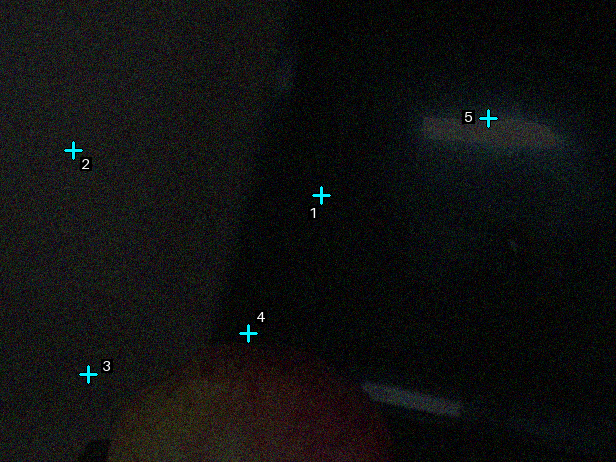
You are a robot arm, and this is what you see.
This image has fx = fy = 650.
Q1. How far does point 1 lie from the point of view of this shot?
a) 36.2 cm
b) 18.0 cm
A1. a

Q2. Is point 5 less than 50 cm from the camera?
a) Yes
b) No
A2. a

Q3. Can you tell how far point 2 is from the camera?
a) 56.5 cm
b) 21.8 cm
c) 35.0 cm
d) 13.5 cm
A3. c

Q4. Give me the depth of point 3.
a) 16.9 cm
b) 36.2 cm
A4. b

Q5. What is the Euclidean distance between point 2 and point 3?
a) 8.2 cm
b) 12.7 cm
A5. b

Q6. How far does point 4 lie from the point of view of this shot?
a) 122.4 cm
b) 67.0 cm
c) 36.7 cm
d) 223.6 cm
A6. c

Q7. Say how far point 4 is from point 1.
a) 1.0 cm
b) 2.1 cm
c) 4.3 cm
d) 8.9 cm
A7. d

